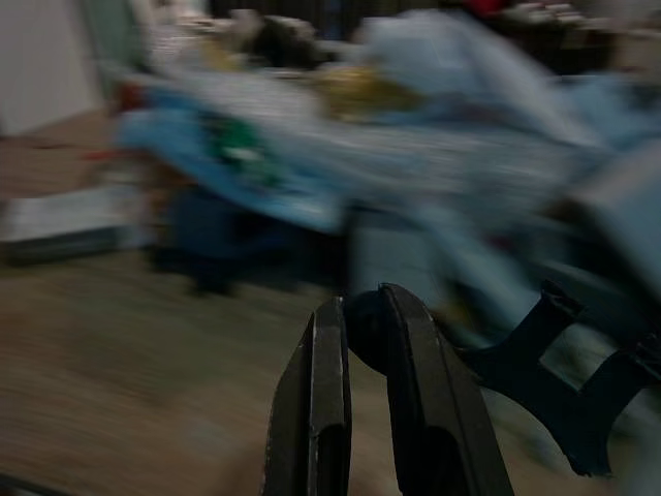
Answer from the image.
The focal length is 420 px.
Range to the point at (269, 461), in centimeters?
About 6.5 cm
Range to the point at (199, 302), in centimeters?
About 27.7 cm
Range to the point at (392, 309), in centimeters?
About 9.3 cm
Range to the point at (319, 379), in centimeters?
About 7.4 cm
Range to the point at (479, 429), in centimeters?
About 6.8 cm
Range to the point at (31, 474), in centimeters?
About 17.7 cm
